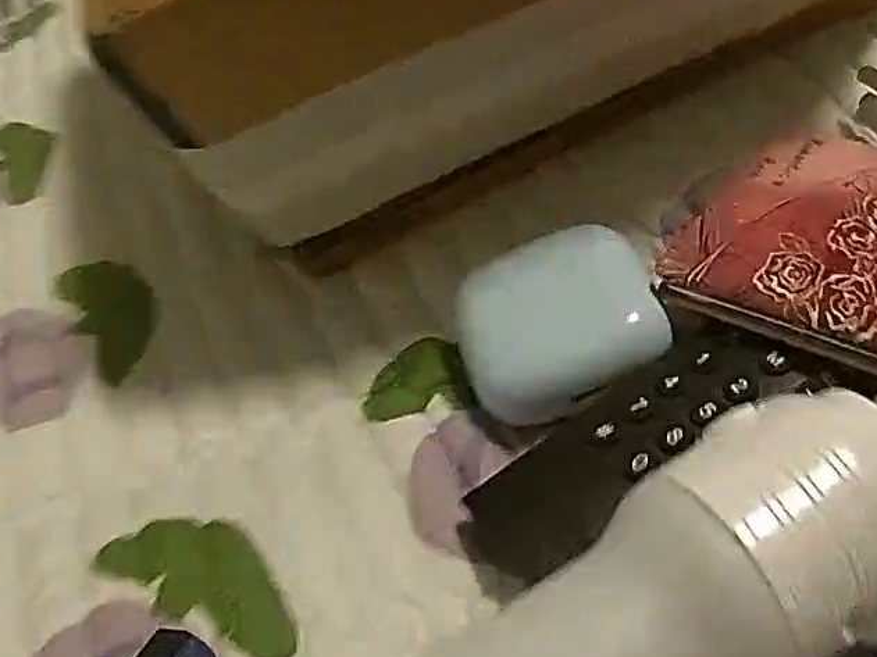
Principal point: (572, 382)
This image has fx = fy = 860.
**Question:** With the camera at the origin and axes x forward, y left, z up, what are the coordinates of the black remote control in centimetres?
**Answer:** [16.6, -0.1, -2.0]

